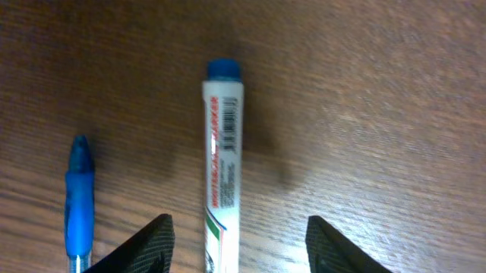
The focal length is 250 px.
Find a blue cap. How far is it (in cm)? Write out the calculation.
Location: (224, 70)
Edge pixels: (207, 68), (239, 70)
Span in the image = sqrt((239 - 207)**2 + (70 - 68)**2) = 32 px
True span ~ 1.2 cm
Depth = focal length * true span / span in the image = 250 * 1.2 / 32 = 9.4 cm
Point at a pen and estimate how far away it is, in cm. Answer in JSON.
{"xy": [78, 199], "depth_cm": 11.0}
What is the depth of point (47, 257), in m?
0.13
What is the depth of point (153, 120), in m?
0.11
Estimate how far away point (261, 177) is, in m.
0.11
